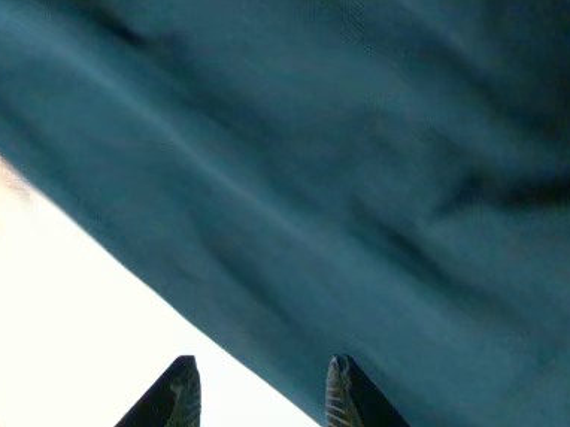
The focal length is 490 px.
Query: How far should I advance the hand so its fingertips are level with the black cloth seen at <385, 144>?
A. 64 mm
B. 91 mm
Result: B.
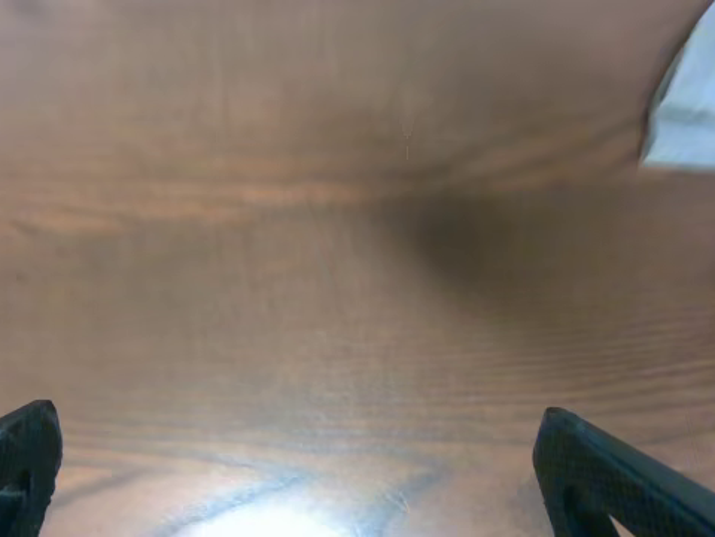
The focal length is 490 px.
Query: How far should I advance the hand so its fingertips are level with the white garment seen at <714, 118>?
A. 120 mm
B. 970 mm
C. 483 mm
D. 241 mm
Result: D.
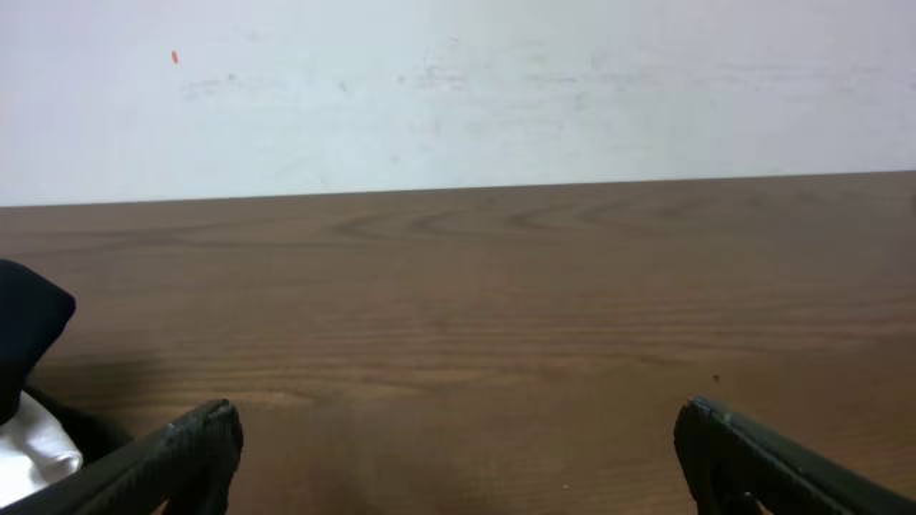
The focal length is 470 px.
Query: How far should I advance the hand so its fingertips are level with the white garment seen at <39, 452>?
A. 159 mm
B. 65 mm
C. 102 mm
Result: B.
